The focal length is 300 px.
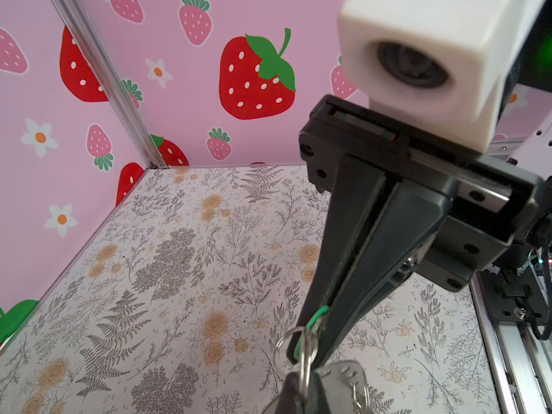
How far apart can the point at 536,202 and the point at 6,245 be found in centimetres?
71.5

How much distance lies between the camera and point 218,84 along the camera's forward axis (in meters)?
0.692

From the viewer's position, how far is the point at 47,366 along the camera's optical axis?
0.472m

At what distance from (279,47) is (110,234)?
50.2cm

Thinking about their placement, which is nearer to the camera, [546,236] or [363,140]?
[363,140]

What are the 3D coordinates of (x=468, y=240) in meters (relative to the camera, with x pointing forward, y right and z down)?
(0.127, 0.088, 0.014)

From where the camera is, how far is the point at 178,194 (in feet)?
2.352

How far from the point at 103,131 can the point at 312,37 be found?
513mm

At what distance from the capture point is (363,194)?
120mm

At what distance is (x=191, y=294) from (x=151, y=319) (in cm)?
6.7

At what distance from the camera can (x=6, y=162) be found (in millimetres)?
558

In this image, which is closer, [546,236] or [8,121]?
[546,236]

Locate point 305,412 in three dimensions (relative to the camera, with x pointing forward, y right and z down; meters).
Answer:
(0.070, 0.007, 0.046)

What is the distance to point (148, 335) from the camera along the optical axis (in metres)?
0.470

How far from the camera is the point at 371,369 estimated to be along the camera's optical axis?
1.185ft

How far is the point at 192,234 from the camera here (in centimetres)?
61.1

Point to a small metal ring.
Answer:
(306, 359)

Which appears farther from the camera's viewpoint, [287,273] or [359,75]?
[287,273]
